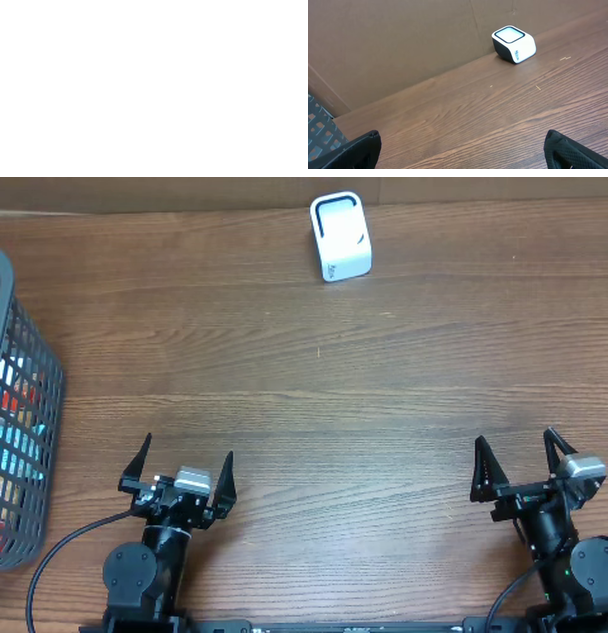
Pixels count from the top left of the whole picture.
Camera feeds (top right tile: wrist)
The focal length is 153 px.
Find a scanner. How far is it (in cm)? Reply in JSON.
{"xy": [514, 44], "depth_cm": 46.2}
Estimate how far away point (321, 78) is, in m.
0.621
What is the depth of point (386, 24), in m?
0.547
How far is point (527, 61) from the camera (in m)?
0.468
